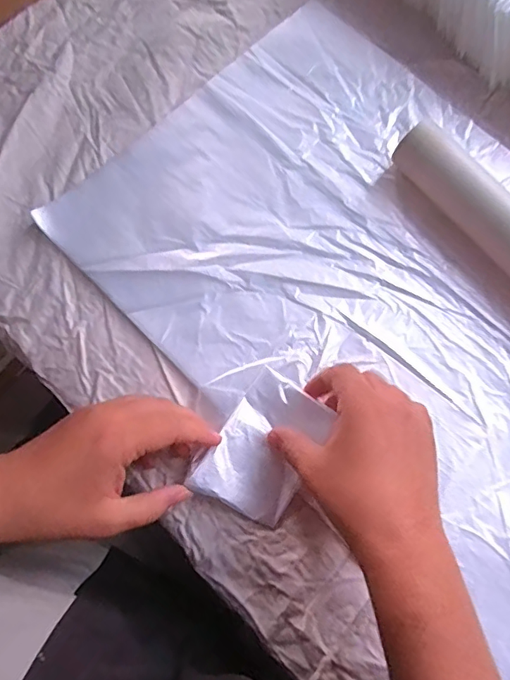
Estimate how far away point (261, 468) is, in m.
0.325
